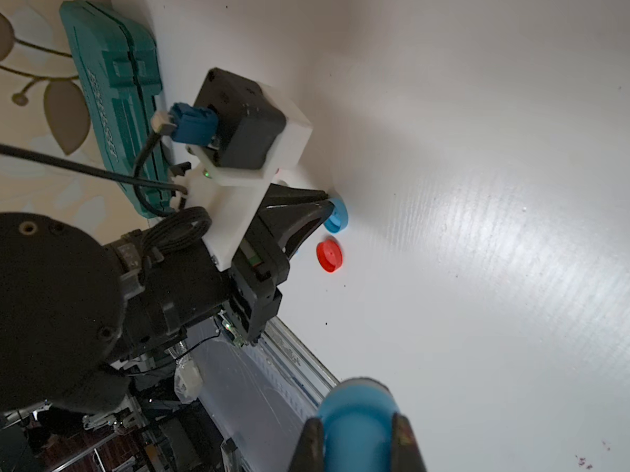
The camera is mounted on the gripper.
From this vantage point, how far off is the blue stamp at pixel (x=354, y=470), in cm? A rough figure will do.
7 centimeters.
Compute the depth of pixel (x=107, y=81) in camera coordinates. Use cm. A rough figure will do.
45 centimeters.
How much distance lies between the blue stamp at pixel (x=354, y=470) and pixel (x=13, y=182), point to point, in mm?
712 millimeters.
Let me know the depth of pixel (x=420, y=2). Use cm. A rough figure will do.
17 centimeters.
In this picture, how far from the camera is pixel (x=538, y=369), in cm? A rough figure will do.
18 centimeters.
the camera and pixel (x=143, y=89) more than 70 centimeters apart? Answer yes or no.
No.
